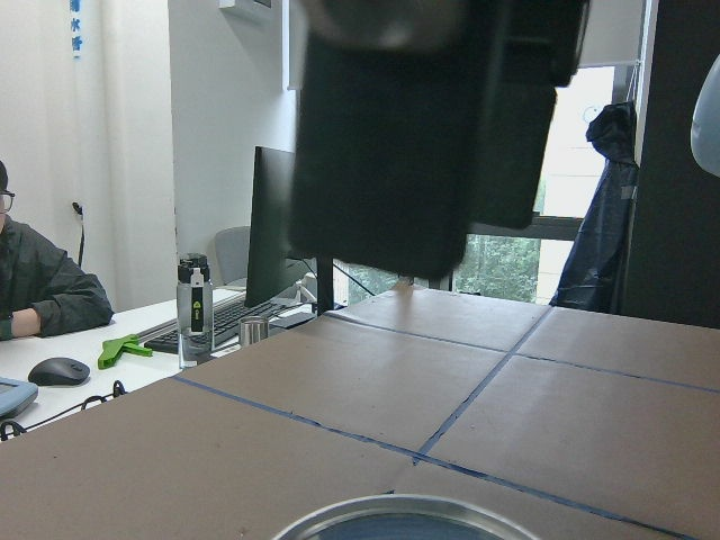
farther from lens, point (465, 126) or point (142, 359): Point (142, 359)
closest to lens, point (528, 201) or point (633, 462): Point (528, 201)
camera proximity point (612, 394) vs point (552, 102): Point (552, 102)
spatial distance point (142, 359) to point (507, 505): 86.4 centimetres
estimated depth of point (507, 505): 48.5 centimetres
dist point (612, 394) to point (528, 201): 72.1 centimetres
